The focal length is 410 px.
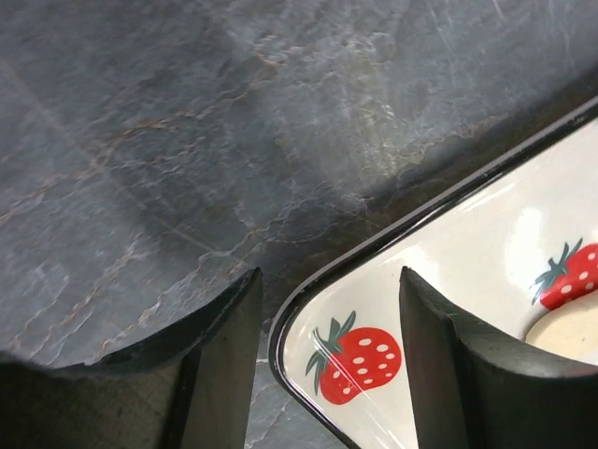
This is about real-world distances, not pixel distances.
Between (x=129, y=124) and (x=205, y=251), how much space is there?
0.171 feet

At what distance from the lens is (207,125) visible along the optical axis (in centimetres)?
13.4

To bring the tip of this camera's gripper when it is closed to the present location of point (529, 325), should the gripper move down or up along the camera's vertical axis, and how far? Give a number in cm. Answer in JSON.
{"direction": "down", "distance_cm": 4.0}

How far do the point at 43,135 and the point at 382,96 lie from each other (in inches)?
4.23

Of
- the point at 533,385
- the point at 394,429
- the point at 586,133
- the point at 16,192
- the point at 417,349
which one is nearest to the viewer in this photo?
the point at 533,385

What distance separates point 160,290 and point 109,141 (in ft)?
0.198

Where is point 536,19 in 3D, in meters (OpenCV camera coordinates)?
(0.086, -0.074, 0.137)

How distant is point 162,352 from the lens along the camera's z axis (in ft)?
0.253

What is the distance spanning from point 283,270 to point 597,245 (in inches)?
6.72

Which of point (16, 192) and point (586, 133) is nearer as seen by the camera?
point (16, 192)

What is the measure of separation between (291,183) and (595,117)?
0.131 metres

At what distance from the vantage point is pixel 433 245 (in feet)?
0.582

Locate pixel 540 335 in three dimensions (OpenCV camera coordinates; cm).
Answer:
(13.9, 6.4, 22.0)

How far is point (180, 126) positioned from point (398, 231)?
0.094 metres

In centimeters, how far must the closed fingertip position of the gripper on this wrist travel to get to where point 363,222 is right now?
3.1

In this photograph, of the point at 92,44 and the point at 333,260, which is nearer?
the point at 92,44

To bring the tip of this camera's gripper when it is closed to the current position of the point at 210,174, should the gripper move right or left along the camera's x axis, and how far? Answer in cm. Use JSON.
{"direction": "left", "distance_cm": 4.2}

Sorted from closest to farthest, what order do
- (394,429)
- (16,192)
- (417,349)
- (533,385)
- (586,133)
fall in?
1. (533,385)
2. (417,349)
3. (16,192)
4. (586,133)
5. (394,429)

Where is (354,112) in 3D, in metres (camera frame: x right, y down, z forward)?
(0.020, -0.039, 0.142)

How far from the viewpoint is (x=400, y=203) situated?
0.543 feet

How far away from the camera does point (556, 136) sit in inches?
6.39

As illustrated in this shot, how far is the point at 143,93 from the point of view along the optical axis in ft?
0.413

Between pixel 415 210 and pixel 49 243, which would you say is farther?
pixel 415 210

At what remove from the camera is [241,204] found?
151 mm

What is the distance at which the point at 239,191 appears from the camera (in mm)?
148

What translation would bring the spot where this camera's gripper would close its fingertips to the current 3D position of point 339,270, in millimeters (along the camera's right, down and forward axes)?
(5, 1, 23)

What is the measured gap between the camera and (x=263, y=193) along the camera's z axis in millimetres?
150
